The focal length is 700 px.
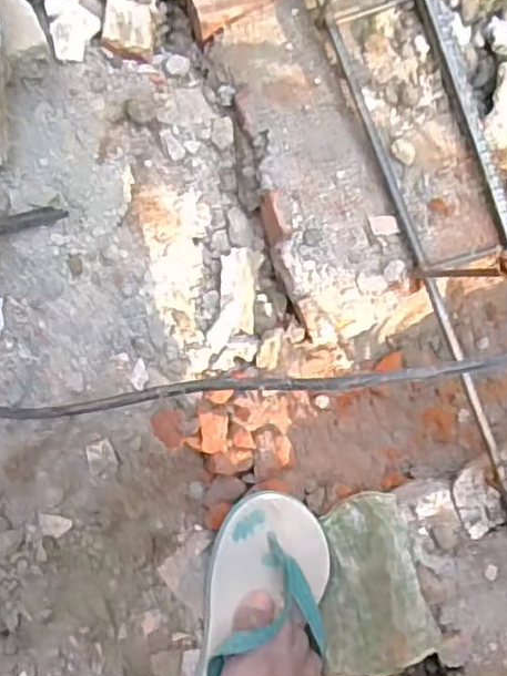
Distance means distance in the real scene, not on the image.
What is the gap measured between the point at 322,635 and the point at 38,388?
1.102 feet

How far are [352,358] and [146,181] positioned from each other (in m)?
0.241

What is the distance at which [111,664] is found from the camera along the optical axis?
559mm

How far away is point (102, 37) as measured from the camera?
0.615 m

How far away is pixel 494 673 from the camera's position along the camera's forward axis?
0.591m

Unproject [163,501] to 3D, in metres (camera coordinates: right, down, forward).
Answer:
(-0.083, 0.150, 0.626)

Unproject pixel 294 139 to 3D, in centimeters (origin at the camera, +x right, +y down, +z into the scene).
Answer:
(3.1, -15.6, 59.8)

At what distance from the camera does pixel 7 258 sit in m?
0.580

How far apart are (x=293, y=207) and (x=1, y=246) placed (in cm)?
23.8

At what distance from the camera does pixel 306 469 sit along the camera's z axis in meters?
0.656

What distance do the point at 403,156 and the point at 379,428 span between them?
24.1 centimetres

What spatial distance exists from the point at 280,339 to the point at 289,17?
0.833 ft

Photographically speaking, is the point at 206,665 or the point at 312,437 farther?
the point at 312,437

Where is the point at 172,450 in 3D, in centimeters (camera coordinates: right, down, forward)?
(-7.3, 10.2, 62.3)

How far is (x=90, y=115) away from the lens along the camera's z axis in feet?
2.011

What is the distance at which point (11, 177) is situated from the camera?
1.926 ft

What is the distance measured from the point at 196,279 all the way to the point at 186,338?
0.058m

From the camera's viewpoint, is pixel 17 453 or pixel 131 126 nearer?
pixel 17 453

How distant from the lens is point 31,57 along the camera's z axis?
1.928ft

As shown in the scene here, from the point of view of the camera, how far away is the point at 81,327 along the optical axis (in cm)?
59.6
